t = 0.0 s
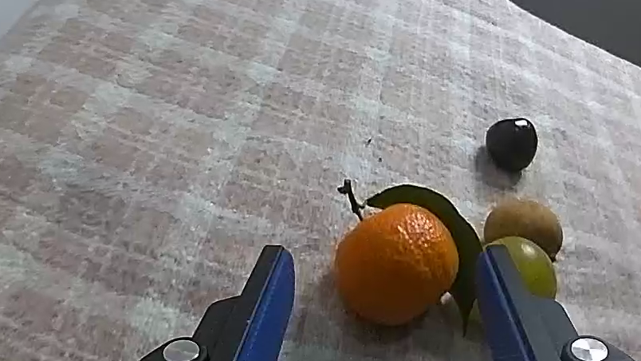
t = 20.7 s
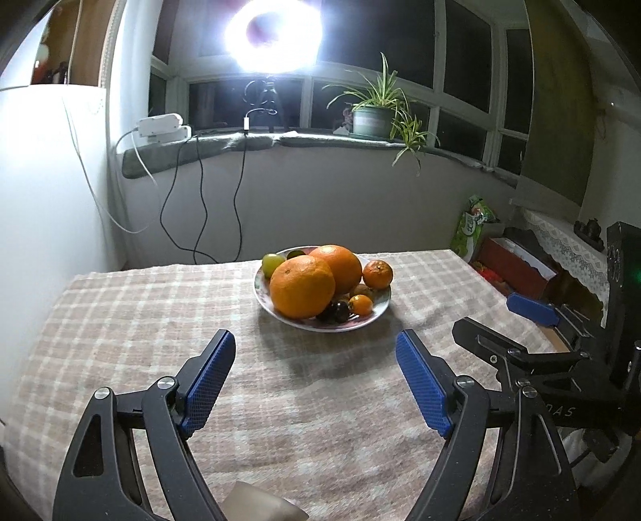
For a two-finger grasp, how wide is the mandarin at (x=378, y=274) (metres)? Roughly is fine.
0.04 metres.
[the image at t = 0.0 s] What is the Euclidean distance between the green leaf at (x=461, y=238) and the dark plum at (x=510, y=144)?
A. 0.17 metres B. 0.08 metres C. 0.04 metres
B
